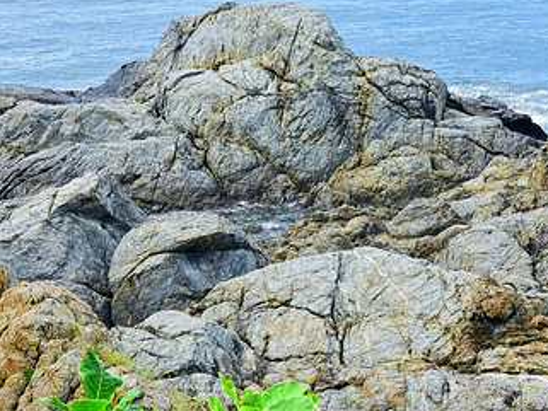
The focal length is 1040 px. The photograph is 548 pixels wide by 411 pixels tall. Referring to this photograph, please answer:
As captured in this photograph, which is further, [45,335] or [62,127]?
[62,127]

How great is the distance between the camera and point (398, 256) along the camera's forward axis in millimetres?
29183

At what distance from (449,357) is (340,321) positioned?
3527 millimetres

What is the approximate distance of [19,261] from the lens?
106 feet

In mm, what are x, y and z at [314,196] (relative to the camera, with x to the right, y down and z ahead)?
(1763, -363, 44589)

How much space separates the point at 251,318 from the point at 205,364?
579cm

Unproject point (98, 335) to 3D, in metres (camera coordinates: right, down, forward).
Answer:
(-3.12, 2.33, 19.06)

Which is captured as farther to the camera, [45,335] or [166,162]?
[166,162]

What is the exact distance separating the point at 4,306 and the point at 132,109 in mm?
29007

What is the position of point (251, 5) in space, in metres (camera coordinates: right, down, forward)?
(-0.98, -9.24, 48.86)

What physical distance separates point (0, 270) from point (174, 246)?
34.2 ft

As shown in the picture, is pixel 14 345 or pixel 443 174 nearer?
pixel 14 345

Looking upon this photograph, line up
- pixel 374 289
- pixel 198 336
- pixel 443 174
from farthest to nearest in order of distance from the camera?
1. pixel 443 174
2. pixel 374 289
3. pixel 198 336

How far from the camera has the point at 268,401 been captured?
14.0ft

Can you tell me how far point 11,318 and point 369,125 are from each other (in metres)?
28.7

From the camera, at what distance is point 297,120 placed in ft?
150

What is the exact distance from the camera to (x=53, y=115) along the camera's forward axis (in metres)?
47.9

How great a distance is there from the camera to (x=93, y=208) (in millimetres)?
34533

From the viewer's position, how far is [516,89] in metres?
70.4

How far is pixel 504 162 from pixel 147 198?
49.0 feet

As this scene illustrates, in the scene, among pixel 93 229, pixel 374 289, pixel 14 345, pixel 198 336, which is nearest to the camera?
pixel 14 345

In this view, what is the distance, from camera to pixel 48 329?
1829cm

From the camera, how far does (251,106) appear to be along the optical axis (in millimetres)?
45891
